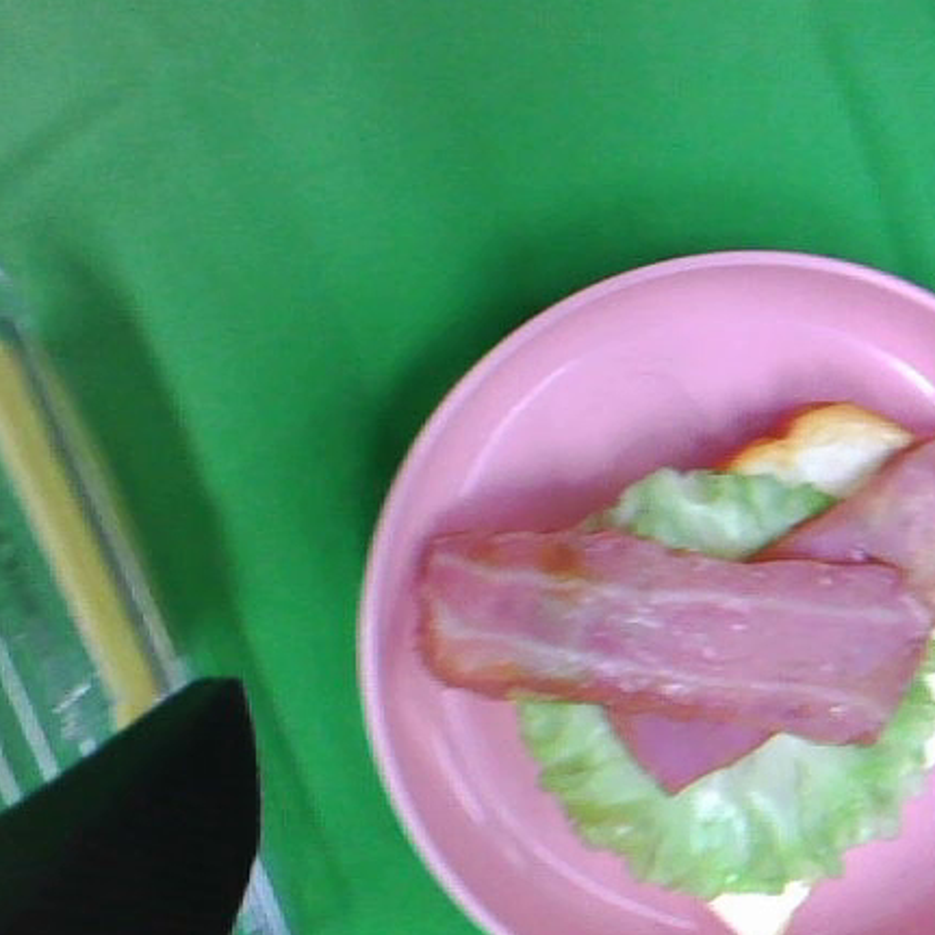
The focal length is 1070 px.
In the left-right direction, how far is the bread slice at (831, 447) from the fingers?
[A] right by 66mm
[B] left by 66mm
A

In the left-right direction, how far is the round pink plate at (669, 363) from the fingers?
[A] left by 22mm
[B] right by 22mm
B

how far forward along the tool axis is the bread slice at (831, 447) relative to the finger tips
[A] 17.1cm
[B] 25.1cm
A

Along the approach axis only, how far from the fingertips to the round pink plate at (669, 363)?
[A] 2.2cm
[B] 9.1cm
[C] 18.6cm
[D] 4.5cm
C

